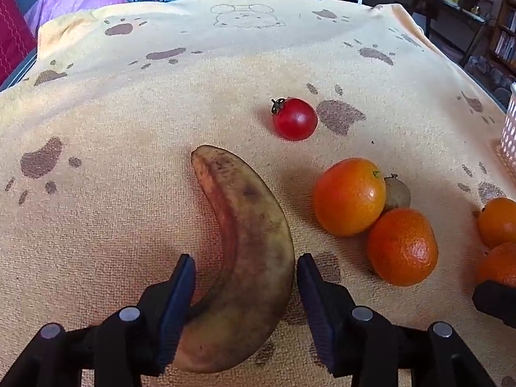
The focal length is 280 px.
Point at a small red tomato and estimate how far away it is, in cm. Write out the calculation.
Position in the image: (294, 118)
Opposite edges: (272, 119), (317, 119)
Size in the image = 317 - 272 = 45 px
Real size ≈ 3.0 cm
Depth = focal length * real size / size in the image = 280 * 3.0 / 45 = 18.7 cm
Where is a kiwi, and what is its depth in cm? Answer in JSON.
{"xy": [398, 192], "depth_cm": 13.6}
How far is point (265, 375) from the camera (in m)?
0.098
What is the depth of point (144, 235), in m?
0.137
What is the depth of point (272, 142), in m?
0.183
